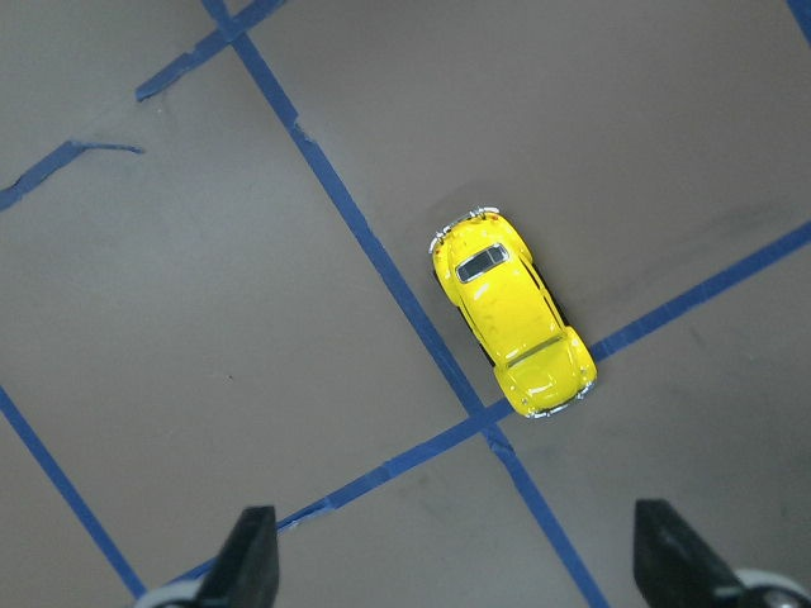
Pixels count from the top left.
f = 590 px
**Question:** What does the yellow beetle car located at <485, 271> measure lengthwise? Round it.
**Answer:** 4 inches

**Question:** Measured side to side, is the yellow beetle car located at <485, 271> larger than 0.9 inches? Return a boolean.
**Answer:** True

